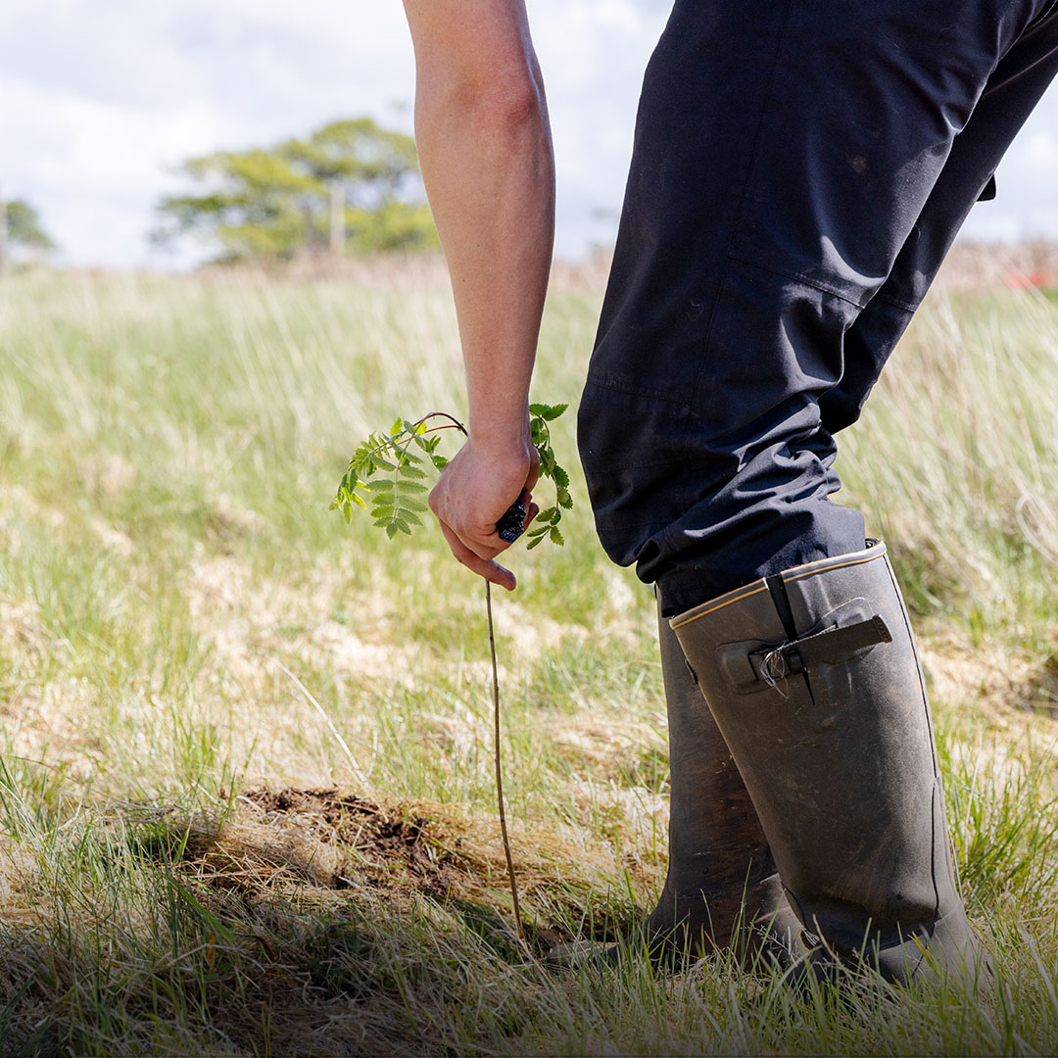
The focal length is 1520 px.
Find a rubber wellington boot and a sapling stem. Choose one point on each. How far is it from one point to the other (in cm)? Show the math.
Rubber wellington boot: pixel (839, 759), depth ≈ 121.8 cm
Sapling stem: pixel (407, 510), depth ≈ 144.6 cm
Offset in the image plane ≈ 41.8 cm
Depth offset = 144.6 - 121.8 = 22.8 cm
Total distance = √(offset in the image plane² + depth offset²) = √(41.8² + 22.8²) = 47.6 cm
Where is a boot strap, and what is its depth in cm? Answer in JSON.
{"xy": [796, 653], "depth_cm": 119.7}
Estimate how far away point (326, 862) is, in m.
1.538
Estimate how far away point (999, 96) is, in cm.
129.3
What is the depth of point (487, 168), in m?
1.203
